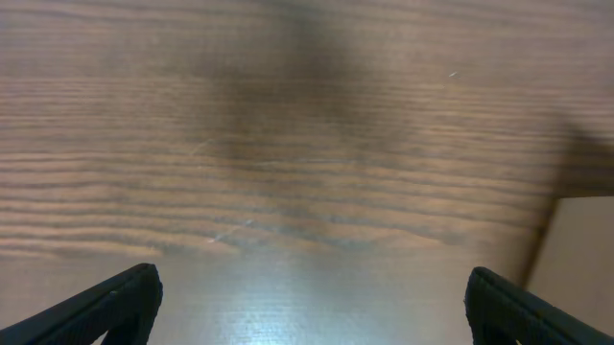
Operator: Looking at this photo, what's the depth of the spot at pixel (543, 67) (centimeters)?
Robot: 27.2 cm
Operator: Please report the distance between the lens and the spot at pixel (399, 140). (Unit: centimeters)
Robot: 25.8 cm
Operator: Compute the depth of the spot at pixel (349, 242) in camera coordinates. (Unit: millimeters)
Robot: 247 mm
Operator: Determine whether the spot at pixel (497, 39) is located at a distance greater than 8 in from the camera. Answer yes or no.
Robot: yes
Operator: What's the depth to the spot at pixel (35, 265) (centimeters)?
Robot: 23.2 cm
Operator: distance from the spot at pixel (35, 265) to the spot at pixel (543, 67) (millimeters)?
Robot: 446 mm
